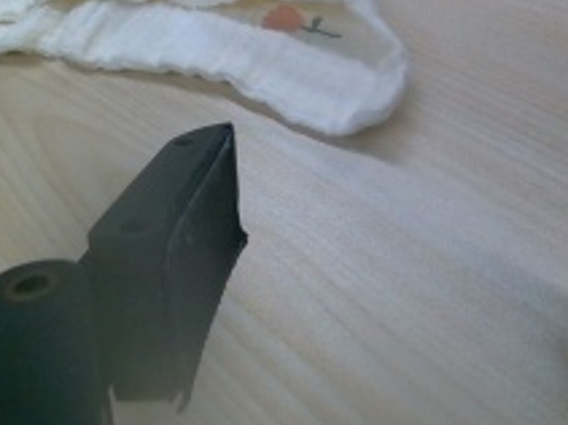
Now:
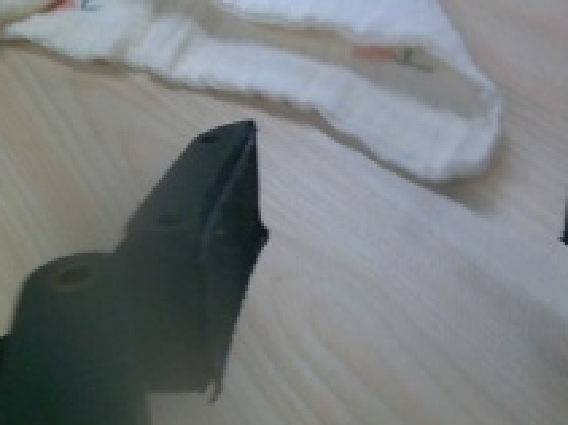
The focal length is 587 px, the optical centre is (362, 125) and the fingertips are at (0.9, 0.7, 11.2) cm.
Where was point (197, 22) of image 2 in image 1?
[112, 6]
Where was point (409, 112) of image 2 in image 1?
[317, 73]
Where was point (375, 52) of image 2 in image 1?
[285, 22]
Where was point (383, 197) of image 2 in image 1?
[292, 159]
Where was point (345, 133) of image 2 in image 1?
[254, 99]
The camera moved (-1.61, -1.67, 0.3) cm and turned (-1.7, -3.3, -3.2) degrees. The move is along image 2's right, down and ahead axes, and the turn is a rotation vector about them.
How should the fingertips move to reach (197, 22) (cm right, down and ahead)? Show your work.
In image 1: (112, 6)
Lens distortion: small
Without the rotation = (112, 6) rotated by (1.7, 3.3, 3.2) degrees = (157, -22)
Parallax in y = -22 - 22 = -44 px
Pixels from centre = -22 - 125 = -147 px
Depth = (focal length * move down - pixels from centre * move ahead) / parallax = (587 * (-1.67) - (-147) * 0.3) / (-44) = (-980.29 - (-44.1)) / (-44) = -936.19 / (-44) = 21.3 cm
Right of the camera = (x - centre x) * depth / focal length = (197 - 362) * 21.3 / 587 = -6.0 cm
Down from the camera = (y - centre y) * depth / focal length = (22 - 125) * 21.3 / 587 = -3.7 cm
Offset = (right, down, depth) - fingertips = (-6.0, -3.7, 21.3) - (0.9, 0.7, 11.2) = (-6.9, -4.4, 10.1) cm
If I closed now, would that point be between the fingertips? no
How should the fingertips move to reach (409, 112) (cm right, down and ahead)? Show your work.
In image 1: (317, 73)
Lens distortion: small
Without the rotation = (317, 73) rotated by (1.7, 3.3, 3.2) degrees = (354, 54)
Parallax in y = 54 - 112 = -58 px
Pixels from centre = 54 - 125 = -71 px
Depth = (focal length * move down - pixels from centre * move ahead) / parallax = (587 * (-1.67) - (-71) * 0.3) / (-58) = (-980.29 - (-21.3)) / (-58) = -958.99 / (-58) = 16.5 cm
Right of the camera = (x - centre x) * depth / focal length = (409 - 362) * 16.5 / 587 = 1.3 cm
Down from the camera = (y - centre y) * depth / focal length = (112 - 125) * 16.5 / 587 = -0.4 cm
Offset = (right, down, depth) - fingertips = (1.3, -0.4, 16.5) - (0.9, 0.7, 11.2) = (0.4, -1.1, 5.3) cm
If I closed now, would that point be between the fingertips? no
